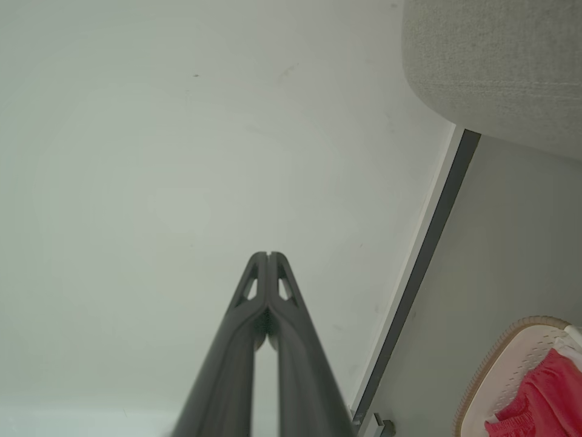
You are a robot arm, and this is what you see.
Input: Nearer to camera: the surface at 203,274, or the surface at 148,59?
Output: The surface at 148,59
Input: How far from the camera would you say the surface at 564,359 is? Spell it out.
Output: Thirty-six centimetres
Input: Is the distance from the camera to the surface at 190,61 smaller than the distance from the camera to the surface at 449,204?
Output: Yes
